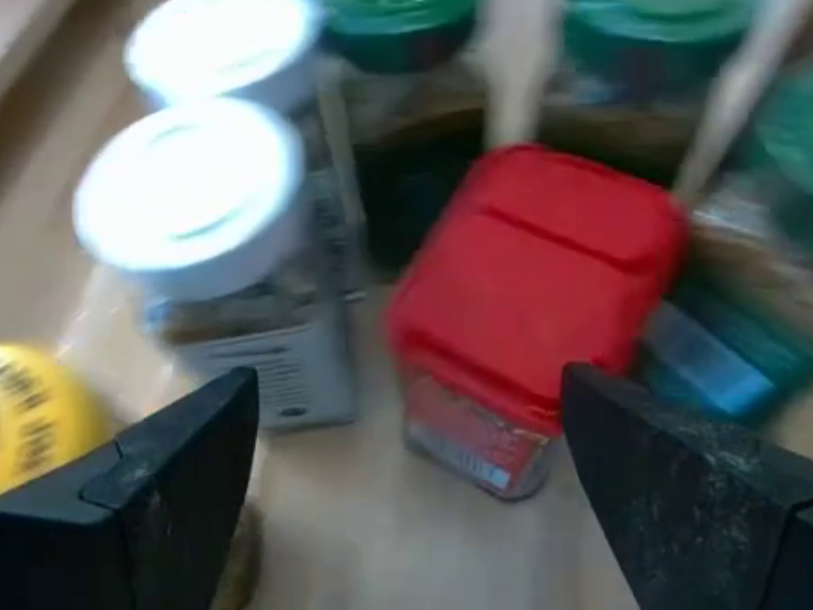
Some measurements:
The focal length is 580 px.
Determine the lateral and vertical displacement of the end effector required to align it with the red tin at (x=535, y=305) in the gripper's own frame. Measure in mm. 31 mm right, 8 mm up
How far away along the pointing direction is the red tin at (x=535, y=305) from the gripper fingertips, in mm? approx. 24 mm
